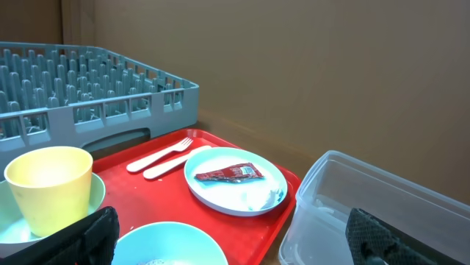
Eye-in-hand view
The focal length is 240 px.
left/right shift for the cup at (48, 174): Left by 8 inches
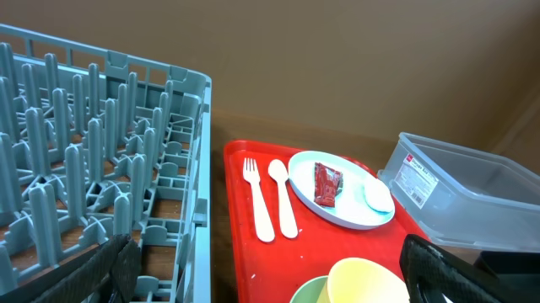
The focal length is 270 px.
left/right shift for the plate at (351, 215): Right by 5 inches
